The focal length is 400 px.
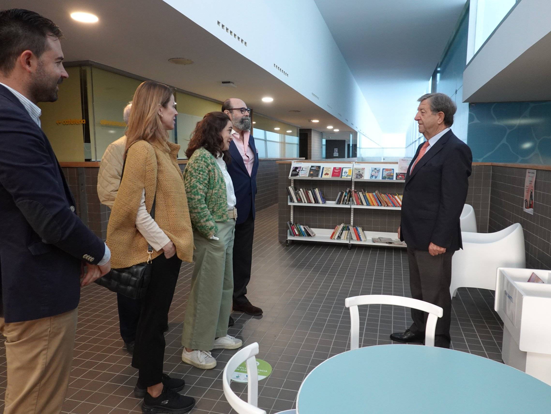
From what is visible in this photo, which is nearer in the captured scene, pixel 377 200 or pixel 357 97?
pixel 377 200

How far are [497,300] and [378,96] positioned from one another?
18693 millimetres

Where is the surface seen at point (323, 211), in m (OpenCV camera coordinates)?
(0.77, 0.07, 6.34)

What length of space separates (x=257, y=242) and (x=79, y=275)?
4972 mm

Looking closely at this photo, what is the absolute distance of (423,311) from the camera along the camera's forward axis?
9.49 feet

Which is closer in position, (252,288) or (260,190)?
(252,288)

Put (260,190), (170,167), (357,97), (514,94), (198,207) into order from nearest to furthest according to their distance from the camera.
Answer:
(170,167), (198,207), (514,94), (260,190), (357,97)

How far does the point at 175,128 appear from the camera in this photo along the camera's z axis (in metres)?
7.44

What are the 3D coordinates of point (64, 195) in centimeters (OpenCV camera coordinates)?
(-71, -4, 133)

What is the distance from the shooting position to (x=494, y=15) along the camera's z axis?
5.73 metres

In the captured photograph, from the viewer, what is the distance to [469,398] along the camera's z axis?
114 cm

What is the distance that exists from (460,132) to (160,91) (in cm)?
770

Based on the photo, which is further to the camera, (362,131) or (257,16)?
(362,131)

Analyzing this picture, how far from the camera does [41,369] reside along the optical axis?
133 centimetres

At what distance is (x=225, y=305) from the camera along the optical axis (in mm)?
2718

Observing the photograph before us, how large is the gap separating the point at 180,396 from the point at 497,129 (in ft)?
24.5

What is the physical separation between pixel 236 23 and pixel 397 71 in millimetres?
10970

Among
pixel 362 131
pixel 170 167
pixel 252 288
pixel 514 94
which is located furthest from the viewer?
pixel 362 131

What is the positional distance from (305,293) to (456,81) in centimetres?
661

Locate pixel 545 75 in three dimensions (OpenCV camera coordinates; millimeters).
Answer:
(3492, -1701, 5085)

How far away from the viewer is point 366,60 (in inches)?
515

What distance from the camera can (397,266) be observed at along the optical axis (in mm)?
4980

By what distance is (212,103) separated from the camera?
8.82m
